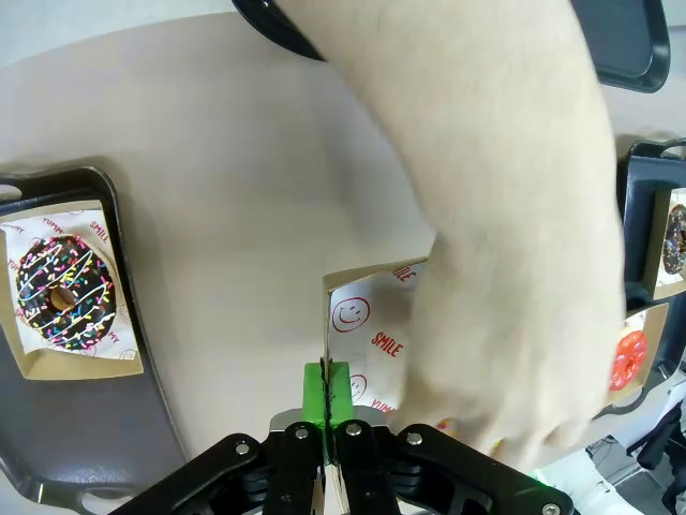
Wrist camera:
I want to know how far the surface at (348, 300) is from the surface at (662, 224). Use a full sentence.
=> distance from the surface at (348, 300) to the surface at (662, 224) is roughly 44.7 centimeters
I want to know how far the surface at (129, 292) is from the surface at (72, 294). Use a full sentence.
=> distance from the surface at (129, 292) to the surface at (72, 294) is roughly 4.6 centimeters
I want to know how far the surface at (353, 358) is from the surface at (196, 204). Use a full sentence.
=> distance from the surface at (353, 358) to the surface at (196, 204) is roughly 18.9 centimeters
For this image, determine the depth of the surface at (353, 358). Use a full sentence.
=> Looking through the camera, the surface at (353, 358) is about 17.1 centimeters away.
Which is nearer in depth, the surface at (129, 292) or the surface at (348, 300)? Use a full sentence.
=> From the camera's viewpoint, the closer of the surface at (129, 292) and the surface at (348, 300) is the surface at (348, 300).
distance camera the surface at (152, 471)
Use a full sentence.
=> The camera sees the surface at (152, 471) at a depth of 35.6 centimeters.
